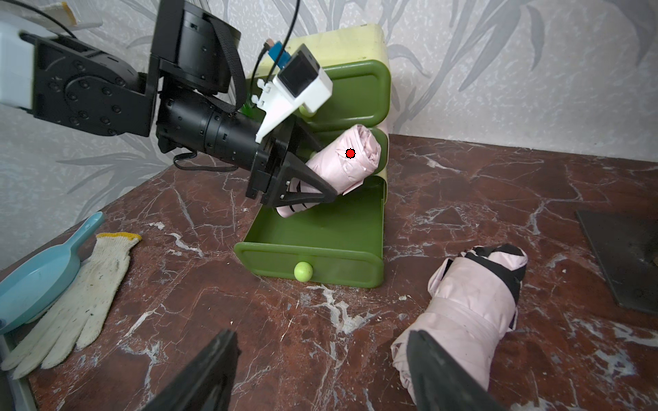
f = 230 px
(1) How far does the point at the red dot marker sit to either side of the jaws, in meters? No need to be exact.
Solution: right 0.03
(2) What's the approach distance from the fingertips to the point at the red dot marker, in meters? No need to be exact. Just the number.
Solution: 0.19
